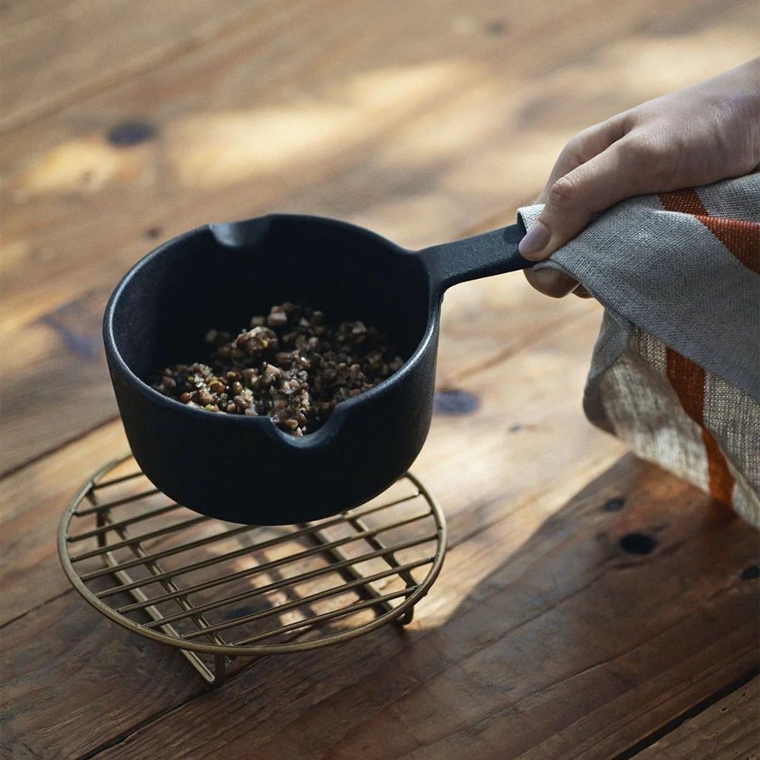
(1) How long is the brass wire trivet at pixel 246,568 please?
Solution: around 17.8cm
